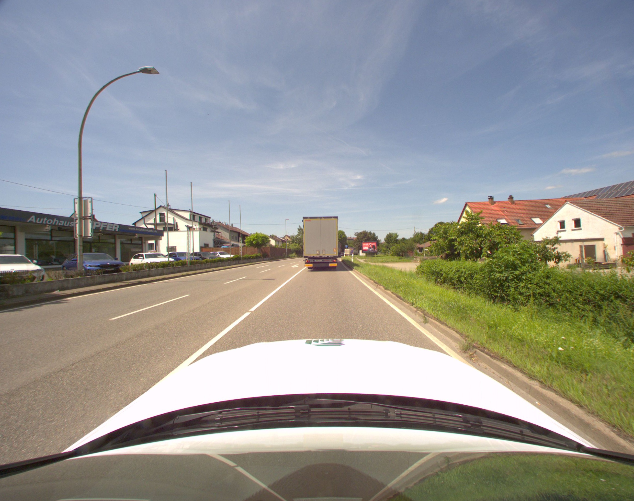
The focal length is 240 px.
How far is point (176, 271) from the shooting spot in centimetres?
1651

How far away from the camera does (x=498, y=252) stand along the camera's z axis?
7.33 metres

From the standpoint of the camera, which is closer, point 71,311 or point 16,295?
point 71,311

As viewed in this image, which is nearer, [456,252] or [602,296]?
[602,296]

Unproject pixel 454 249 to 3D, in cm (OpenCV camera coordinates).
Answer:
(750, 3, 1334)

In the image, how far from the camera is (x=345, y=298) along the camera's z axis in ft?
24.4

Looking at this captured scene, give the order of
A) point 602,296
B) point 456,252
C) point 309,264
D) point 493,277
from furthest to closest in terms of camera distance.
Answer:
point 309,264 → point 456,252 → point 493,277 → point 602,296

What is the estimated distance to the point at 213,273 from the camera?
17.6 m

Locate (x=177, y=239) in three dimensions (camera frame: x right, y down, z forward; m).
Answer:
(-23.26, -1.52, 38.37)

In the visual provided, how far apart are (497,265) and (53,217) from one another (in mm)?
27284

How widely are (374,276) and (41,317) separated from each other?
37.2ft

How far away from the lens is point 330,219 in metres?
17.0

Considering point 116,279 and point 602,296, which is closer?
point 602,296

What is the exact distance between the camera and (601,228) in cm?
2134

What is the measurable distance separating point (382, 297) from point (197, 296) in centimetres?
632

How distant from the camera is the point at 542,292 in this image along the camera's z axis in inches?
248

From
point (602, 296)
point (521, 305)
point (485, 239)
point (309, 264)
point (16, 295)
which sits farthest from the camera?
point (309, 264)

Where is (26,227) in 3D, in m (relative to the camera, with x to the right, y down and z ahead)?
(-21.57, -1.58, 17.35)

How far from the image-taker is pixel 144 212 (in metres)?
44.2

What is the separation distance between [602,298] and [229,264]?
2517cm

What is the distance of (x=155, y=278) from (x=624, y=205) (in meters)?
39.9

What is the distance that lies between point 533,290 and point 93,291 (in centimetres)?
1491

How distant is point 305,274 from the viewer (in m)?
15.5
